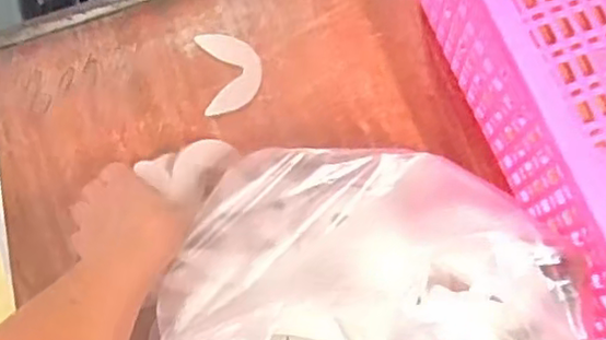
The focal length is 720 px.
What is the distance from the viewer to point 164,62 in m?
0.603

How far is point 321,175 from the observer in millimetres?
514

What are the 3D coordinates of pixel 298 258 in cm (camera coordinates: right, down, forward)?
(-0.4, 6.0, 48.4)

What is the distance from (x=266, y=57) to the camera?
0.616 m

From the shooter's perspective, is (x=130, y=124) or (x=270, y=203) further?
(x=130, y=124)

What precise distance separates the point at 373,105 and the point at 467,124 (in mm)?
77

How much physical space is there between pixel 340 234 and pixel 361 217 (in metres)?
0.018

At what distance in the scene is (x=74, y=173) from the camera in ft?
1.877

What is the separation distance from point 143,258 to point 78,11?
10.68 inches

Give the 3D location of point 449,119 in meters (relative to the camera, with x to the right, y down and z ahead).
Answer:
(0.117, -0.040, 0.610)

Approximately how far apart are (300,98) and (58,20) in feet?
0.706

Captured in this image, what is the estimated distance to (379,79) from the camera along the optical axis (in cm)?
61.7

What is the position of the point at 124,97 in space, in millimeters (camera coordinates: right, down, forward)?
(-149, -60, 592)

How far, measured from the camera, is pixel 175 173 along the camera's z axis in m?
0.547

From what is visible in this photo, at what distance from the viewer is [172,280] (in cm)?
48.2

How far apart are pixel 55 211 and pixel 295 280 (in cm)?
21.2

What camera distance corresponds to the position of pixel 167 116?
1.943 feet

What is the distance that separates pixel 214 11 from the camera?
2.039ft

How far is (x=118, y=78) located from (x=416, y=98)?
0.247 meters
